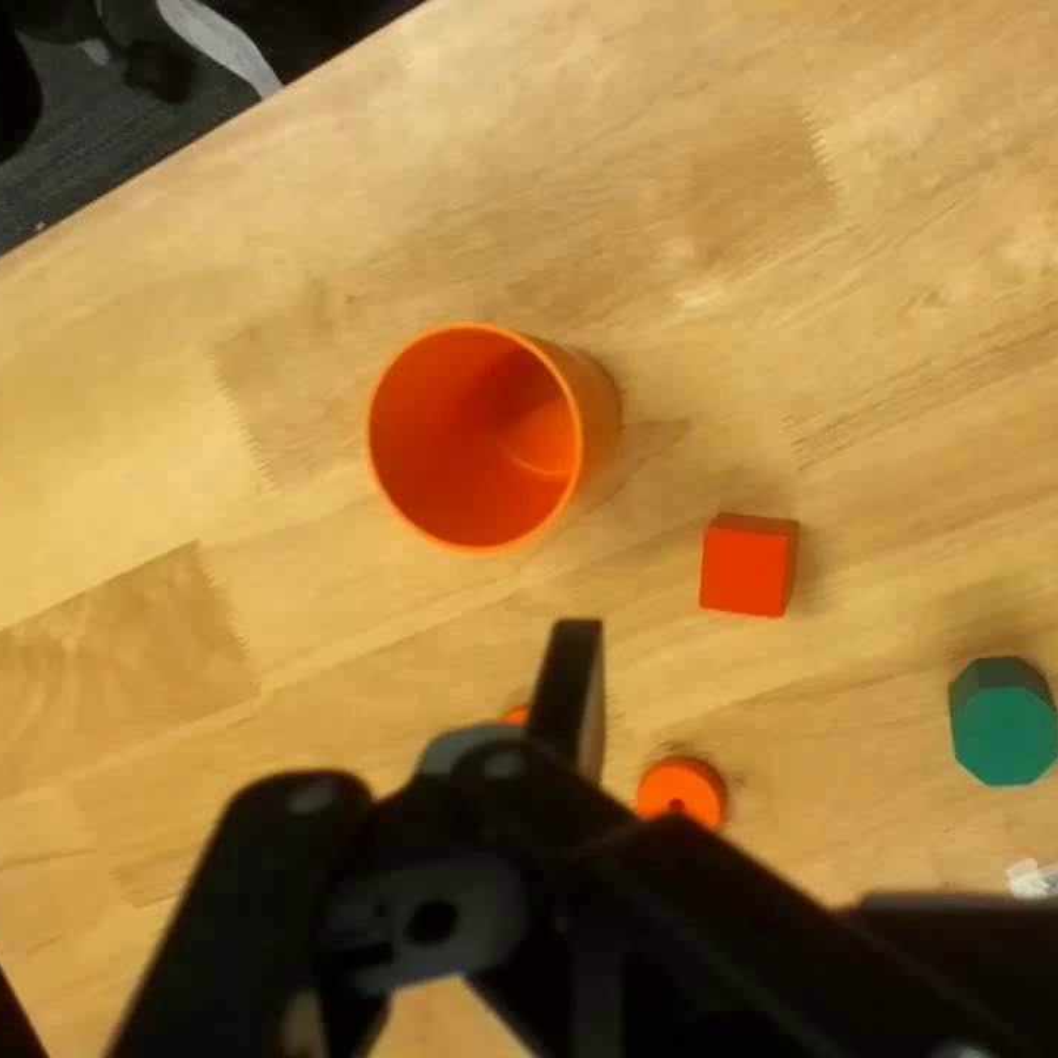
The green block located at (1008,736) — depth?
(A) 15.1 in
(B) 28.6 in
A
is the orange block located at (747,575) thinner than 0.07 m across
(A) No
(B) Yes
B
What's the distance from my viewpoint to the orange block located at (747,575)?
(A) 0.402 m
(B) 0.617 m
A
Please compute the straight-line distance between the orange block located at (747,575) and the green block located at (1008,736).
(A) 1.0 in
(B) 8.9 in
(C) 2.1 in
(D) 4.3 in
D
